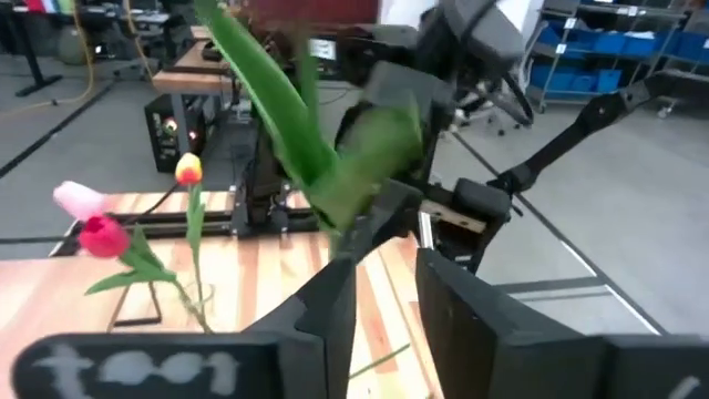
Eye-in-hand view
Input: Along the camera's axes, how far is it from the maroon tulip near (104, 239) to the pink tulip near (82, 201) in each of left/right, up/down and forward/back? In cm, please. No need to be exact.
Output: 4 cm left, 4 cm up, 2 cm forward
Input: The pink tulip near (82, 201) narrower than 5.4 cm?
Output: Yes
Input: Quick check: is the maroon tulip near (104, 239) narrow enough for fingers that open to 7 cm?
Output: Yes
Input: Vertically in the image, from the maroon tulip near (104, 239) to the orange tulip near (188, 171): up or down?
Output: Up
